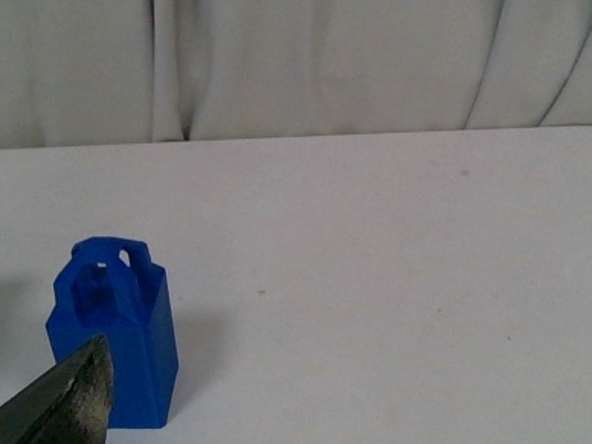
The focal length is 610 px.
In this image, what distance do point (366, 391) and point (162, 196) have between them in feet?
0.856

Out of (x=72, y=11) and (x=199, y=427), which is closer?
(x=199, y=427)

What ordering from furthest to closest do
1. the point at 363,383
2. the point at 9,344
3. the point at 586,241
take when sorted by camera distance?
the point at 586,241
the point at 9,344
the point at 363,383

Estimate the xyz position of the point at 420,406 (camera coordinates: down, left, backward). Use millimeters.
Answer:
(96, -65, -317)

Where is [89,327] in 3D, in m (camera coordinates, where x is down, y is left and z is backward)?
(0.046, 0.091, -0.269)

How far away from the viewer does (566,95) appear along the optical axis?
60.5 cm

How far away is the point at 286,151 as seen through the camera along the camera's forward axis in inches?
22.95

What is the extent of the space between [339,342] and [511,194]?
0.237 metres

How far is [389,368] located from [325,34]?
318 millimetres

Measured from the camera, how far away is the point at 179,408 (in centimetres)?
31.8

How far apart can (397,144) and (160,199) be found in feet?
0.786

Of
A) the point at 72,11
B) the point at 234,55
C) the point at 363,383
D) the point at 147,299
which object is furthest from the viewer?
the point at 234,55

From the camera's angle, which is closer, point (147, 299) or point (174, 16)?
point (147, 299)

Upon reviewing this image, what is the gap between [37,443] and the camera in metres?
0.076

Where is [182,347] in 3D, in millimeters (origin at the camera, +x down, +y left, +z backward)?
(73, 66, -356)

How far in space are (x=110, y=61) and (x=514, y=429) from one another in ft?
1.411

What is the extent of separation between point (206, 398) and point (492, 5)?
16.69 inches

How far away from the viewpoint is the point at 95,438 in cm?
9.3

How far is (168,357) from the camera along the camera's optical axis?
31.4 cm

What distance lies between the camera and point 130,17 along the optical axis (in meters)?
0.504

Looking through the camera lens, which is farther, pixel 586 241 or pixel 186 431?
pixel 586 241

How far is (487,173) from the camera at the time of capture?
54.3 cm

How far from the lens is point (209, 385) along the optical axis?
331 mm
